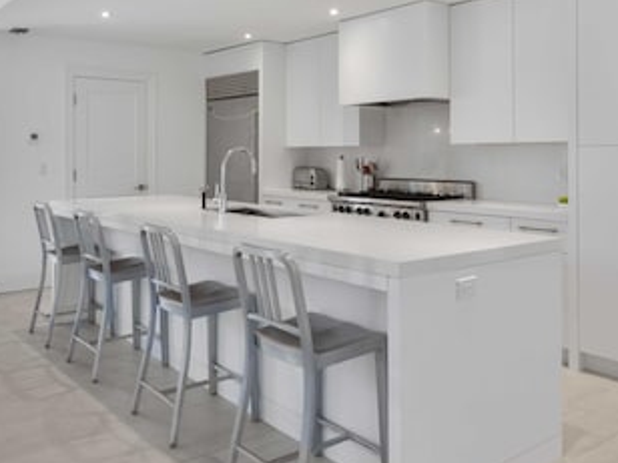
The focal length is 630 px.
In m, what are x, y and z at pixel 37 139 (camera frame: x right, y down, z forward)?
(-2.48, -0.84, 5.44)

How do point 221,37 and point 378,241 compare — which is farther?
point 221,37

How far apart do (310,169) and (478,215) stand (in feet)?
7.22

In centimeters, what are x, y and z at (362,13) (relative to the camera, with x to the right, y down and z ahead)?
(40, -172, 497)

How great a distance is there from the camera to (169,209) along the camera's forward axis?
146 inches

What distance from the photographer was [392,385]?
2.11m

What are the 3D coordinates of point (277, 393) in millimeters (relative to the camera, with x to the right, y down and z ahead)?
(-156, 728, 2952)

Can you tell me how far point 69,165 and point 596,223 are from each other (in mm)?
4309

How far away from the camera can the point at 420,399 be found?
2.17 metres

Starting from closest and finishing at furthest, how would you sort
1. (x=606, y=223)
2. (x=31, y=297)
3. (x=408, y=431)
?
1. (x=408, y=431)
2. (x=606, y=223)
3. (x=31, y=297)

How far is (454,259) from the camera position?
222 cm

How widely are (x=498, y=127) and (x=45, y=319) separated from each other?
11.6ft

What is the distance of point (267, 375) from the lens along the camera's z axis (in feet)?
9.85

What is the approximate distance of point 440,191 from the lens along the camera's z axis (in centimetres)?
524

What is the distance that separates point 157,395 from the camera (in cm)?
325

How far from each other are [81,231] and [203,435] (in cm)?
143

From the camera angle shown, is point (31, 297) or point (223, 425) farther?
point (31, 297)

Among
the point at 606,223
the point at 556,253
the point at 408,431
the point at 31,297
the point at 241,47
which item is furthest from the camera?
the point at 241,47

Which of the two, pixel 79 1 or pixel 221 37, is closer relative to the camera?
pixel 79 1

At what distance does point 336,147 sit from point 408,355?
13.1 ft

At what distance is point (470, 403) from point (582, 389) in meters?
1.63

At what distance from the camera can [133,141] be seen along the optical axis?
20.2 ft

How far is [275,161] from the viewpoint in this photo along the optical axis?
6.15 metres
